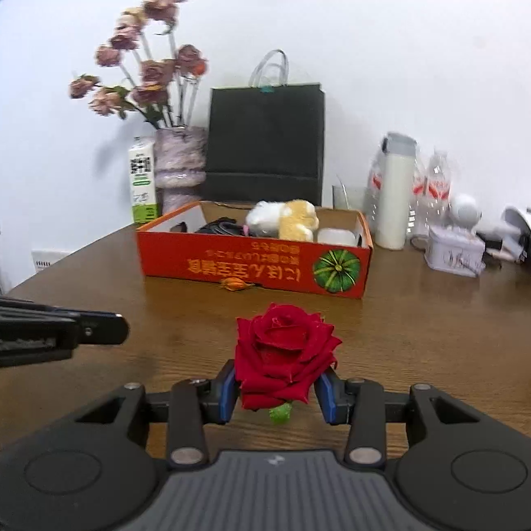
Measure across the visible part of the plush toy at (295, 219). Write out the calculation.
True size ≈ 6.2 cm
Endpoints: (279, 219), (318, 221)
Size in the image = √((318 - 279)² + (221 - 219)²) = 39 px
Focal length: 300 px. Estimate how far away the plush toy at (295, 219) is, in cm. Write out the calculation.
Depth = focal length × true size / size in the image = 300 × 6.2 / 39 = 47.7 cm
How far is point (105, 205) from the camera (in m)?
0.819
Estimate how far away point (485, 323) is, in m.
0.324
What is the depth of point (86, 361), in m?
0.247
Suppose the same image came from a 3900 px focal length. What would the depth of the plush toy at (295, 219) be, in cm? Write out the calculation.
Depth = focal length × true size / size in the image = 3900 × 6.2 / 39 = 620.0 cm
